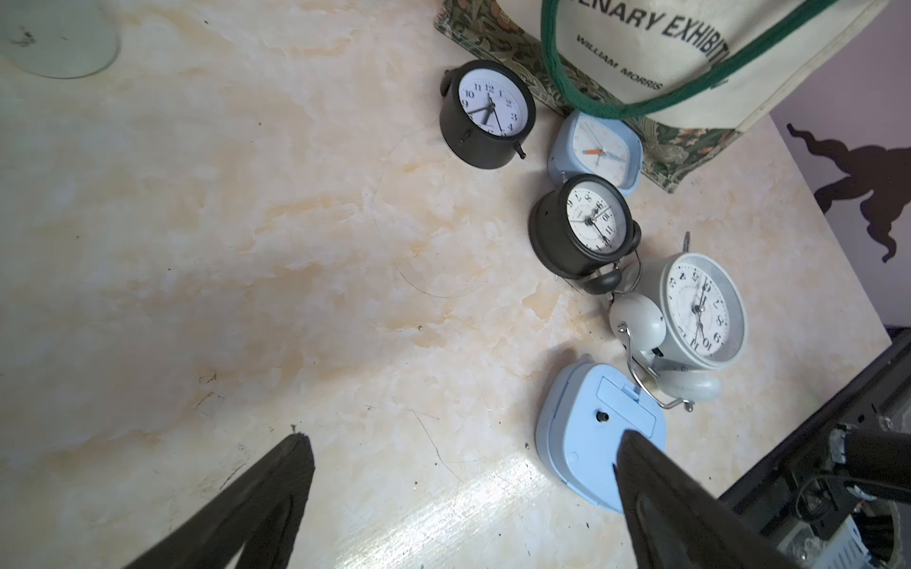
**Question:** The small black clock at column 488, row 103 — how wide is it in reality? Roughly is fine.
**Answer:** 4 inches

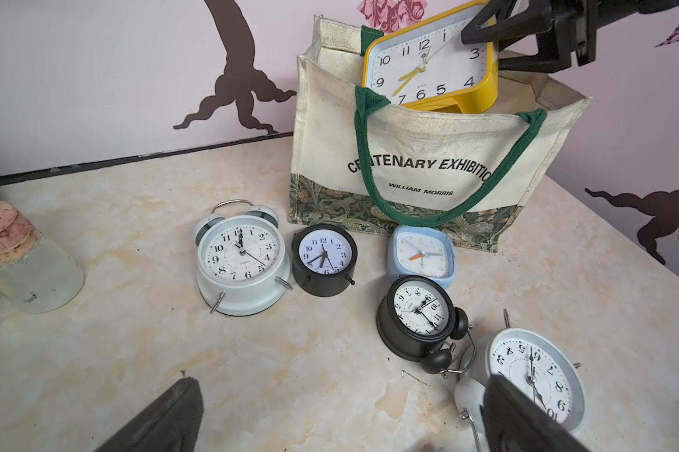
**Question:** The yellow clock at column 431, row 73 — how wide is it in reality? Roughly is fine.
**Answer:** 6 inches

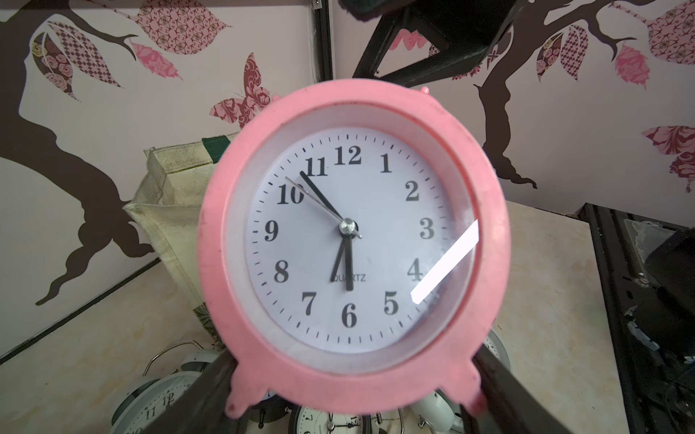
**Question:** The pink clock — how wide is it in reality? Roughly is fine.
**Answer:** 4 inches

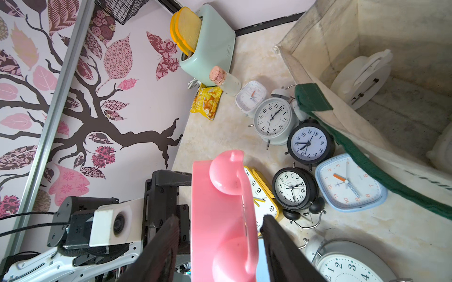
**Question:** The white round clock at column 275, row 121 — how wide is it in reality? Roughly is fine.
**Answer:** 4 inches

